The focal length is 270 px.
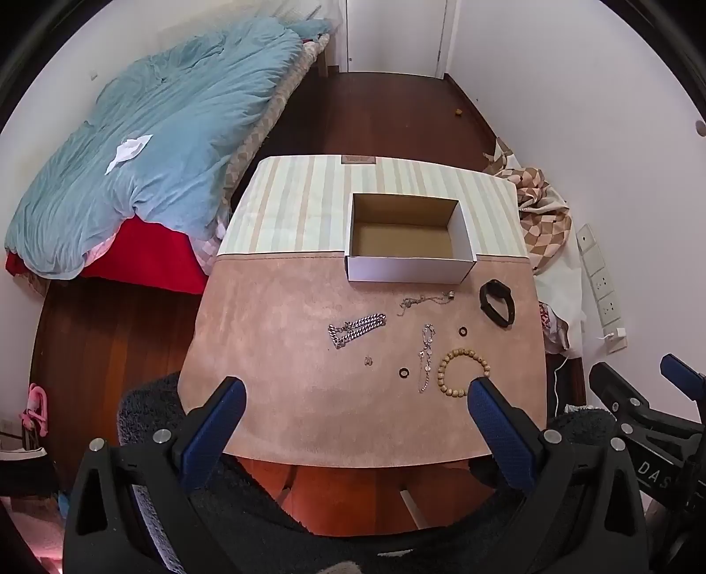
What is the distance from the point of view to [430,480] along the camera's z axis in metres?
0.65

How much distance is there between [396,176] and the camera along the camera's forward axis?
1.678ft

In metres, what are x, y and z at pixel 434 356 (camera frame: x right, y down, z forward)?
(0.113, 0.080, 0.365)

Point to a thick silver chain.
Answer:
(356, 329)

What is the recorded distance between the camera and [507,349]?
36.6 centimetres

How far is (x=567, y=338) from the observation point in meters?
0.62

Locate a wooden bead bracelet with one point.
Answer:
(463,372)

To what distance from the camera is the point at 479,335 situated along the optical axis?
377 mm

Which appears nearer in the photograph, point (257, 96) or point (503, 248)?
point (503, 248)

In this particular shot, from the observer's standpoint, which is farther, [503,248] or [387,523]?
[387,523]

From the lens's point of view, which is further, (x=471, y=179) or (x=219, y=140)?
(x=471, y=179)

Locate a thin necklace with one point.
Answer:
[426,301]

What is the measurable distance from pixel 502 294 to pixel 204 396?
19.01 inches

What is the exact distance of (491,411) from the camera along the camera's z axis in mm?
88

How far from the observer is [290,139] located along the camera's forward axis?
4.183 feet

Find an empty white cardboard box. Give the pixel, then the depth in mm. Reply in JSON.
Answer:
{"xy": [410, 269], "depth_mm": 374}

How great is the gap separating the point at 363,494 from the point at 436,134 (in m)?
1.73

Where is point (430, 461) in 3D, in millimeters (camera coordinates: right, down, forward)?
(100, 215, 305)

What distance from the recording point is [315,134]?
4.247 ft

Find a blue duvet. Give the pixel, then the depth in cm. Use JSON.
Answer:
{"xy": [146, 154], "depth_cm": 35.6}

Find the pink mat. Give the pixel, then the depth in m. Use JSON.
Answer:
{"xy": [274, 353], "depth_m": 0.367}

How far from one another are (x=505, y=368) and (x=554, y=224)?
0.68 metres

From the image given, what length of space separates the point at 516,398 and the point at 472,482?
0.53 m
